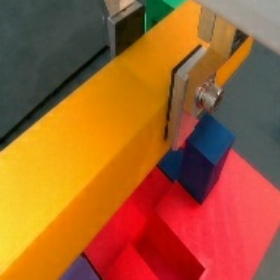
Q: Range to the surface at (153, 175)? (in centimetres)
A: Approximately 27 cm.
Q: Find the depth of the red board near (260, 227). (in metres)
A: Approximately 0.23 m.
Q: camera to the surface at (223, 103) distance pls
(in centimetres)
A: Approximately 37 cm.
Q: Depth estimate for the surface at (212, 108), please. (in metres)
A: Approximately 0.11 m.
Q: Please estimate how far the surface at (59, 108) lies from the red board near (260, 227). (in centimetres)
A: Approximately 20 cm.
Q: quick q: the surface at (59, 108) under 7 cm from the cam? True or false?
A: False.
